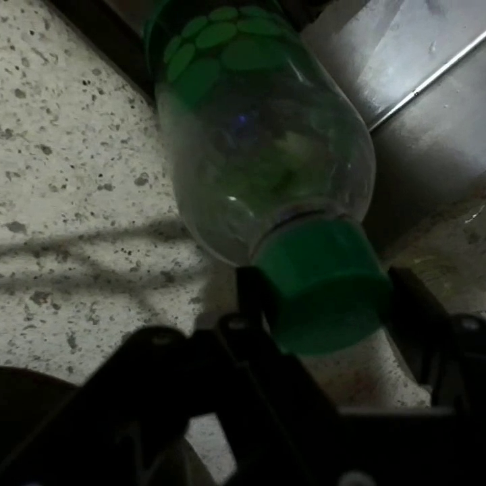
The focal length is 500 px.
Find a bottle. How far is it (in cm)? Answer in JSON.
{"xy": [264, 129], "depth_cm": 17.9}
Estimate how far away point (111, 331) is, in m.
0.364
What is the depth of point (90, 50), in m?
0.249
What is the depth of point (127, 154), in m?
0.286
